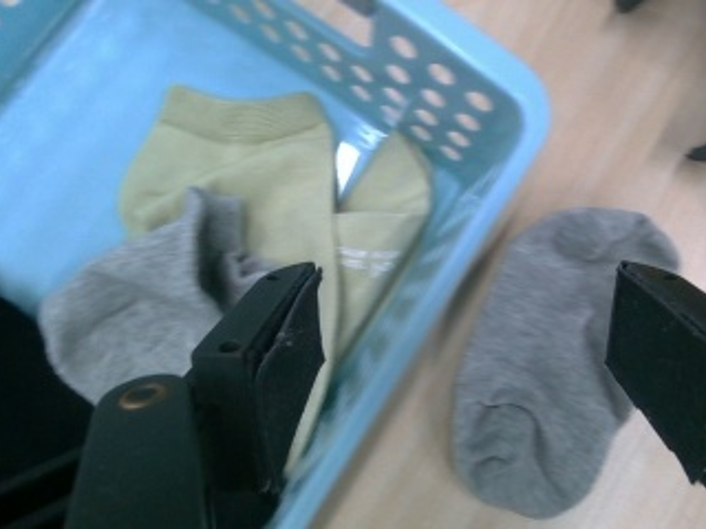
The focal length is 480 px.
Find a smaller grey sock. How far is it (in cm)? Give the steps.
Location: (129, 318)
Edge pixels: (59, 376), (242, 241)
Apparent size = sqrt((242 - 59)**2 + (376 - 241)**2) = 227 px
Actual size ~ 8.1 cm
Depth = focal length * actual size / apparent size = 480 * 8.1 / 227 = 17.1 cm
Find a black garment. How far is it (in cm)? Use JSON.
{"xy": [20, 415], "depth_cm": 18.2}
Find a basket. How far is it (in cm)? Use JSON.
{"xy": [67, 67], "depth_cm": 20.5}
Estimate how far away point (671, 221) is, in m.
0.235
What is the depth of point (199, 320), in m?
0.170
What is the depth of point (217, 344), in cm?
6.9
